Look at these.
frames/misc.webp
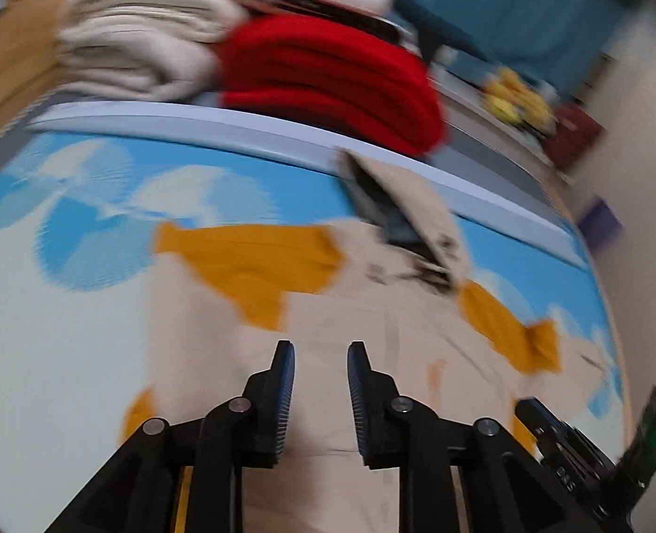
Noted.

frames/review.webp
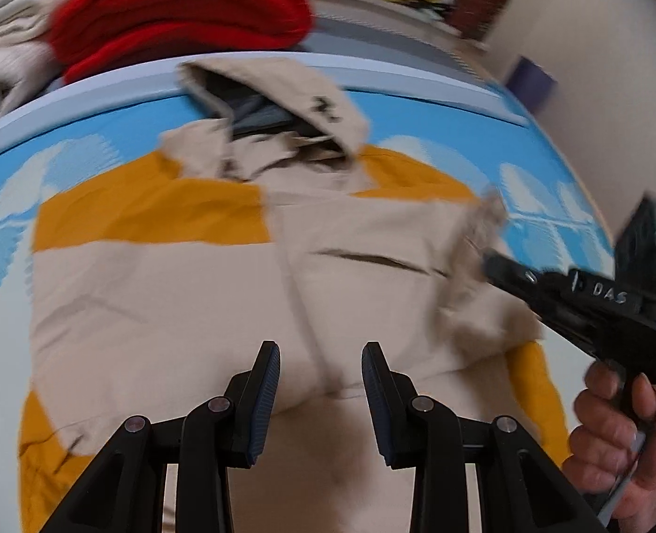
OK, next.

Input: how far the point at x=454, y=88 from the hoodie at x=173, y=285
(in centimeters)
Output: 82.3
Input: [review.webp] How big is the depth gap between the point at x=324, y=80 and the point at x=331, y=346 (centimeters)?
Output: 8.8
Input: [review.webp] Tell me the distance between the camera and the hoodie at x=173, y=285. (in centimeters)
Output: 21.8
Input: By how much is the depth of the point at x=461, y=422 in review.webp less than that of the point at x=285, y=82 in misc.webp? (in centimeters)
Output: 48.5
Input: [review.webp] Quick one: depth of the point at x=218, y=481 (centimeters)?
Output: 4.9
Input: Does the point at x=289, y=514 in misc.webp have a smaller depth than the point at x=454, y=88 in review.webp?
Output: yes
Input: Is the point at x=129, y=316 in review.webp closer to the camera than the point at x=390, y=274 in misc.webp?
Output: yes
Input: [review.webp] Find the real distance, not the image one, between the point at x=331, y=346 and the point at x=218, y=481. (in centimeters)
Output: 19.2
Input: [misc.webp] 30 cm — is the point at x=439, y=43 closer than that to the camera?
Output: no
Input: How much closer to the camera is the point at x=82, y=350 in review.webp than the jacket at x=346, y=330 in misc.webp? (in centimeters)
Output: 18.6
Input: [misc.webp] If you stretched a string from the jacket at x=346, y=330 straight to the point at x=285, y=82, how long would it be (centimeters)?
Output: 55.4
